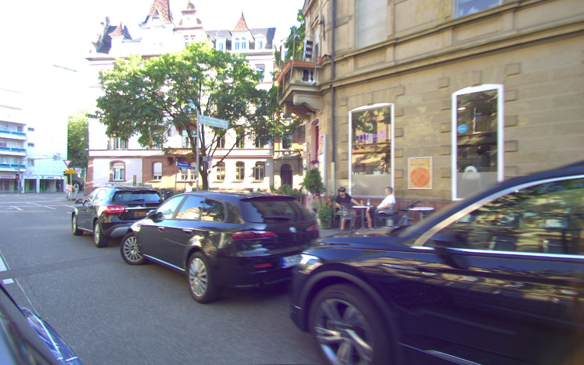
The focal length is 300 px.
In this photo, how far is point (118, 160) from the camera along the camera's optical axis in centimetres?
3795

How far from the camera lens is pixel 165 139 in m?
33.0

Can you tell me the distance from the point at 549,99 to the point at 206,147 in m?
27.3

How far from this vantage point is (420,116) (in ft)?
27.8

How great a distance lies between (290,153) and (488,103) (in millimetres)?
26966

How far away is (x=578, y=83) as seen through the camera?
6.46 meters

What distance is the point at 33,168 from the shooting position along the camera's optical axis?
184ft

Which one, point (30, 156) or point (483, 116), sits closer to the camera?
point (483, 116)

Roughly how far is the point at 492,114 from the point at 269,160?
90.0 ft

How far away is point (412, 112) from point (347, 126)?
6.90 feet

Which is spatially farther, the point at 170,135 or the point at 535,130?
the point at 170,135

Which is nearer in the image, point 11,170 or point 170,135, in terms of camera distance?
point 170,135

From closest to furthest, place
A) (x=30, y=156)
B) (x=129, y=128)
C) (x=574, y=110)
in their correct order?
1. (x=574, y=110)
2. (x=129, y=128)
3. (x=30, y=156)

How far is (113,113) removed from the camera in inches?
887

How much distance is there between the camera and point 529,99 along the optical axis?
6.91m

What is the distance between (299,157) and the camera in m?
36.0

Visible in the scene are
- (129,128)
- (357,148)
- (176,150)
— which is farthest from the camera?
(176,150)

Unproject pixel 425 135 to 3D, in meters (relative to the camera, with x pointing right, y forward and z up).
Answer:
(3.81, 8.37, 1.24)

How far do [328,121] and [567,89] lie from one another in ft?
19.9

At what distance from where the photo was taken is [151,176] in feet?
123

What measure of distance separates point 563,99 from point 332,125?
18.7ft

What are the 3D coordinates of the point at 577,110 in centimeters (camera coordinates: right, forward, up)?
(614, 642, 146)

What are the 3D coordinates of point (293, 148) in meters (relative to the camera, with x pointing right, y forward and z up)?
(0.70, 35.93, 3.77)
